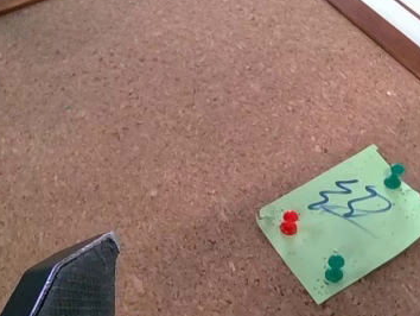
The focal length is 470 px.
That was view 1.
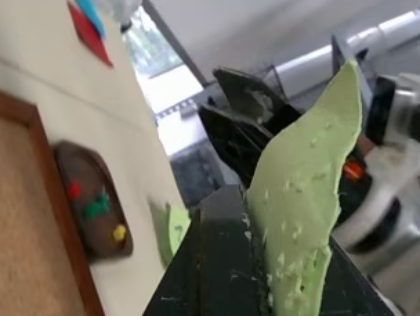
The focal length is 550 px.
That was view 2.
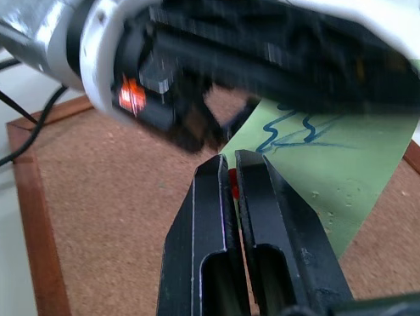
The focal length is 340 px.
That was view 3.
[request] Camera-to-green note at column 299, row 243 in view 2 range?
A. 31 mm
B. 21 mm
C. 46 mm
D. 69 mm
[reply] D
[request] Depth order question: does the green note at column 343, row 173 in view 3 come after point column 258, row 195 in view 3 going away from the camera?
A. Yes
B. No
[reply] A
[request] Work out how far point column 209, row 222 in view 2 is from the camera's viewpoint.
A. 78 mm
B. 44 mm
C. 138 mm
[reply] A
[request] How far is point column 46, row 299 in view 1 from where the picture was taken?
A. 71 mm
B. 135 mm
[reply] A
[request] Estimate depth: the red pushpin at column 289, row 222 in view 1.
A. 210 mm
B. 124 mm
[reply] A
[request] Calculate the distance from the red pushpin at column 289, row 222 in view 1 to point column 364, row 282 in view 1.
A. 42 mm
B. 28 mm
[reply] A
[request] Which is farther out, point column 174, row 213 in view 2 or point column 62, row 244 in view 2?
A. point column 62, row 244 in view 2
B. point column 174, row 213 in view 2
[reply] B
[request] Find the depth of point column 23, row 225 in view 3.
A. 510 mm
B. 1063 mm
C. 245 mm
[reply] C
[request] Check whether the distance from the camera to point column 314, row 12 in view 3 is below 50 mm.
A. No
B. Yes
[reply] A
